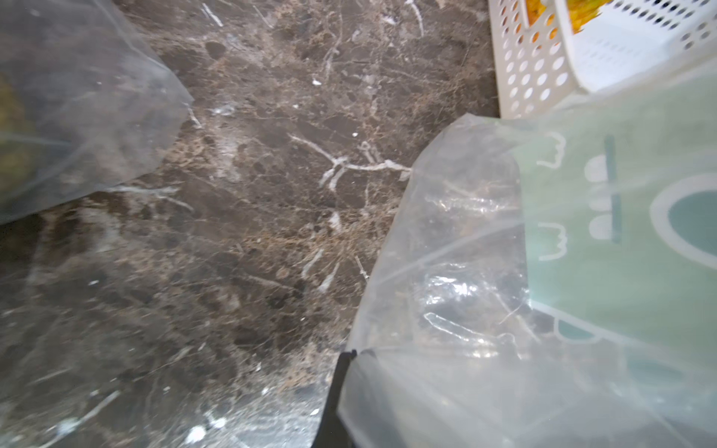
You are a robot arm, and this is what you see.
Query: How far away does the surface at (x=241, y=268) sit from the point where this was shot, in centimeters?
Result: About 17.4 cm from the camera.
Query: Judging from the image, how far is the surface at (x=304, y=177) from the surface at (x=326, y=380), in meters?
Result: I'd say 0.139 m.
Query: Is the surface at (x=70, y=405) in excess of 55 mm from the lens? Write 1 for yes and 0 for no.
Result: 1
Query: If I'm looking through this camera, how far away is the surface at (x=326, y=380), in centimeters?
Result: Roughly 16.8 cm from the viewpoint.
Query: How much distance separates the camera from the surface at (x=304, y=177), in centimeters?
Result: Somewhere near 20.1 cm.
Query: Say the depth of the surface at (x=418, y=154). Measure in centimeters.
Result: It's 23.1 cm away.
